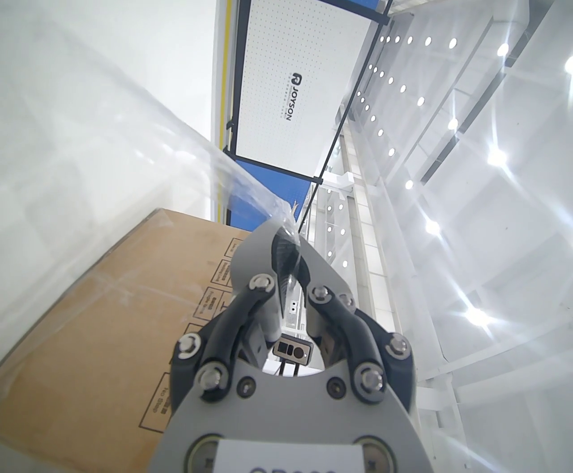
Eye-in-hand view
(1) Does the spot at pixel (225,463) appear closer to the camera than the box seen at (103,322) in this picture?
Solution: yes
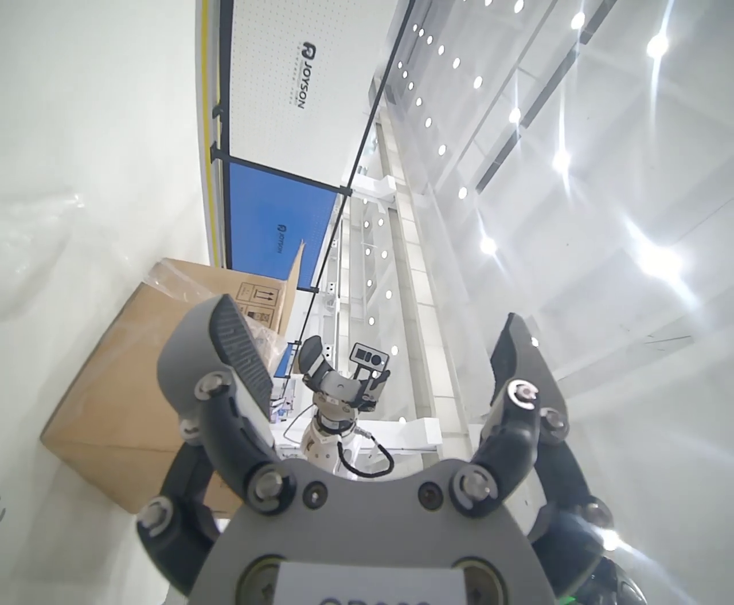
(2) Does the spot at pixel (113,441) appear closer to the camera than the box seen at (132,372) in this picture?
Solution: yes
